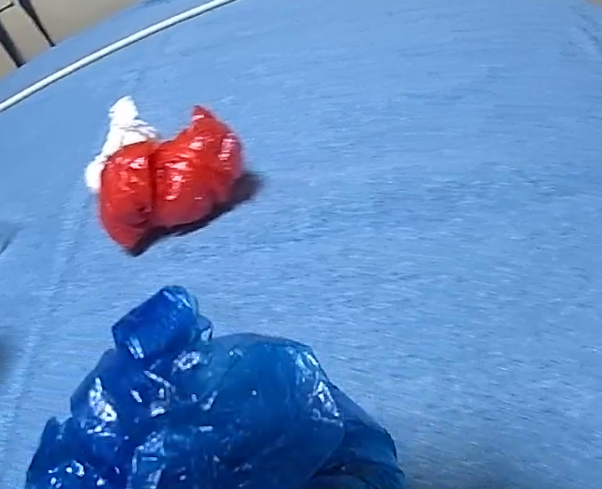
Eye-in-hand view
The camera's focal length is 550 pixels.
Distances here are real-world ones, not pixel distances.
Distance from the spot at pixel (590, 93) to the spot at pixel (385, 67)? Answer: around 147 millimetres
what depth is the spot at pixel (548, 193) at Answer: around 254 millimetres
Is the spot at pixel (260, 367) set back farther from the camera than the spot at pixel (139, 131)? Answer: no
